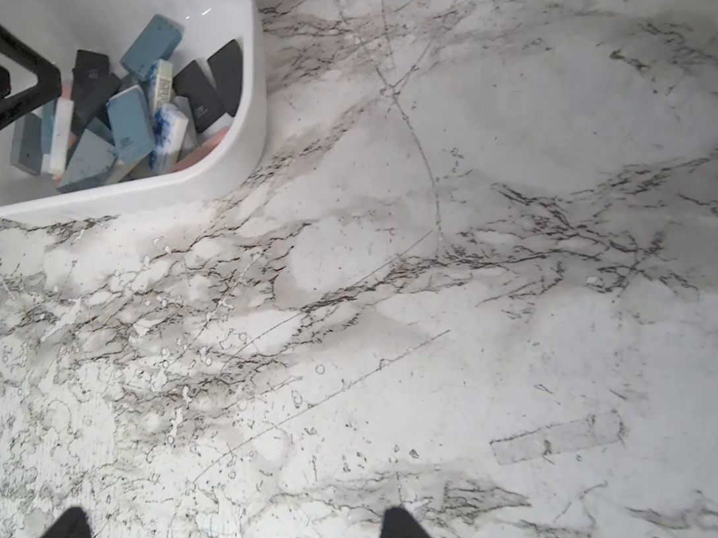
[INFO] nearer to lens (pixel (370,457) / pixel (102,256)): Pixel (370,457).
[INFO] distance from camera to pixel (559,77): 29.1 cm.
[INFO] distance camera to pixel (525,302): 27.1 cm.
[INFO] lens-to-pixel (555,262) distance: 27.3 cm.
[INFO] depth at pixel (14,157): 29.9 cm.
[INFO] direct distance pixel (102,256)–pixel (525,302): 28.5 cm.
